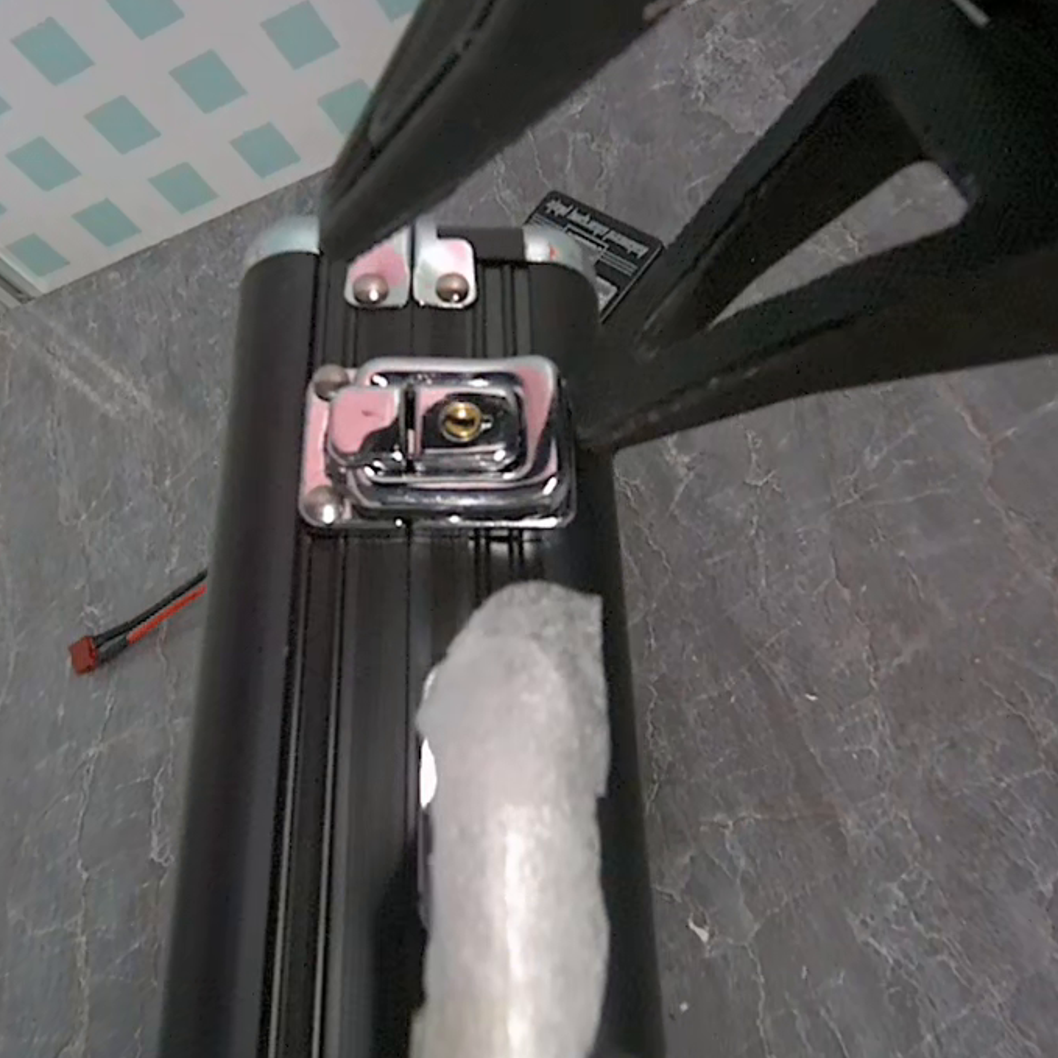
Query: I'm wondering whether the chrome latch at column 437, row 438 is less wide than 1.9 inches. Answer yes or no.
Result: Yes.
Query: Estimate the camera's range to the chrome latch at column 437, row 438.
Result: 0.15 metres.
